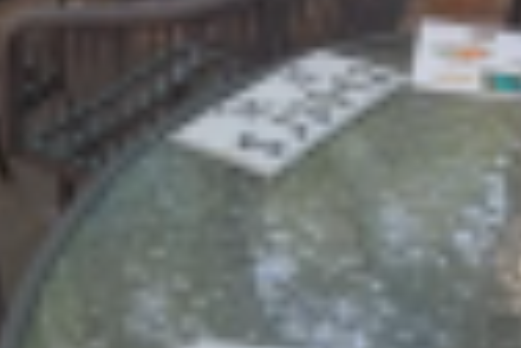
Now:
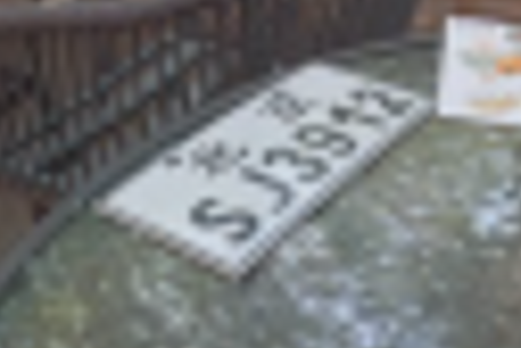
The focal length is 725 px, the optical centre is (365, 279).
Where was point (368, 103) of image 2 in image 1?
[355, 76]
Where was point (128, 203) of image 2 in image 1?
[189, 137]
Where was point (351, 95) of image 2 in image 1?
[347, 72]
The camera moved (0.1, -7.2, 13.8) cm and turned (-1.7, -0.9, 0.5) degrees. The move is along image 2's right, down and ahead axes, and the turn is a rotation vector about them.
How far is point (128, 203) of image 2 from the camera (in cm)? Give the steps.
Same point in image 1: (189, 137)
Lens distortion: too large to triangulate
Estimated depth ≈ 32.8 cm
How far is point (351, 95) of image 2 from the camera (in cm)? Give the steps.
Same point in image 1: (347, 72)
Lens distortion: too large to triangulate
Estimated depth ≈ 40.7 cm
